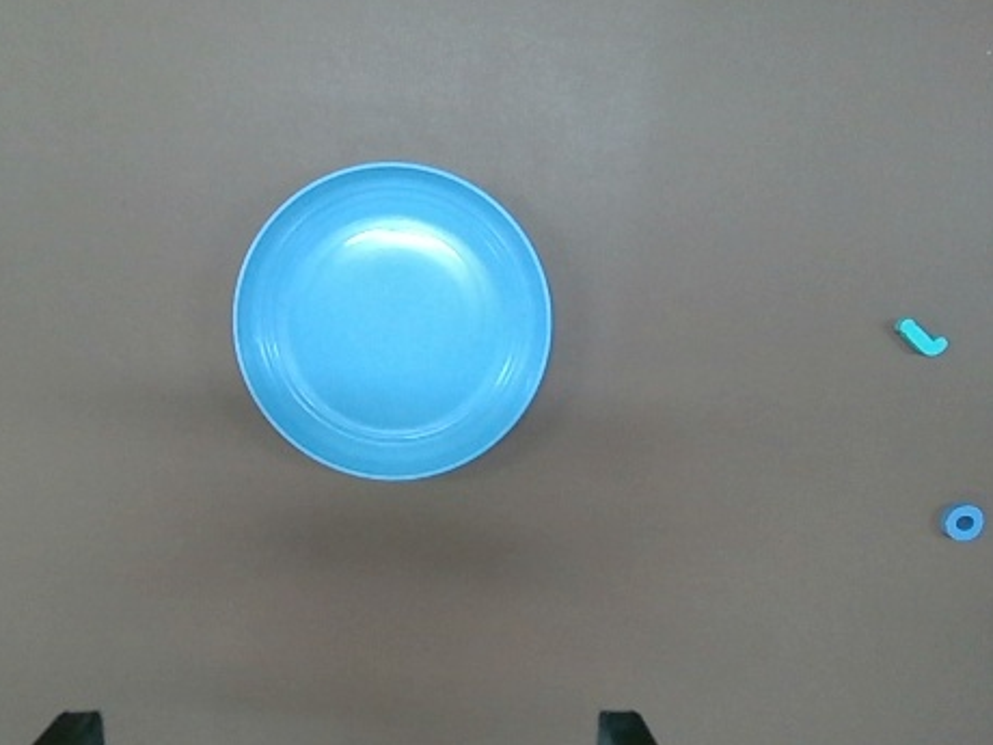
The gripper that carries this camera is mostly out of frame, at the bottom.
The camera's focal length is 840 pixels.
How far forward must the end effector still travel before its fingertips draw level with the blue plate at (391, 290)? I need it in millimeters.
=> 379 mm forward.
Where do I need to move, side to side and up and down, to be pointing at the blue plate at (391, 290)? I need it in millimeters.
=> 1 mm to the right and 107 mm up, roughly.
